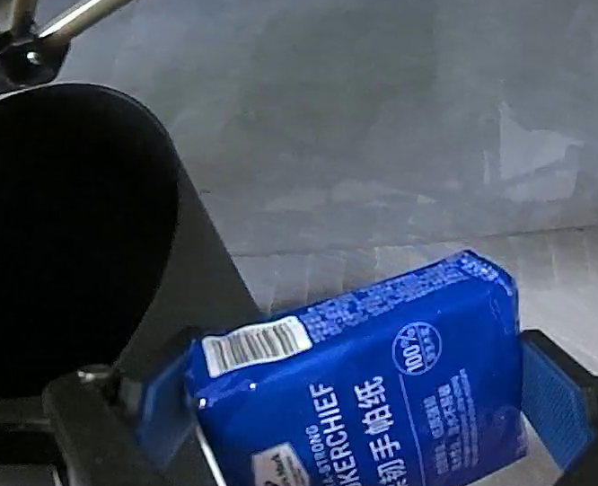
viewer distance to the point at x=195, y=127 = 698mm
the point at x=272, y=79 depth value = 710mm
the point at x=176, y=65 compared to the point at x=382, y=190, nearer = the point at x=382, y=190
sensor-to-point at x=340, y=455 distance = 122mm
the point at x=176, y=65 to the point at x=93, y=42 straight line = 157mm
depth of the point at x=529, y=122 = 600mm
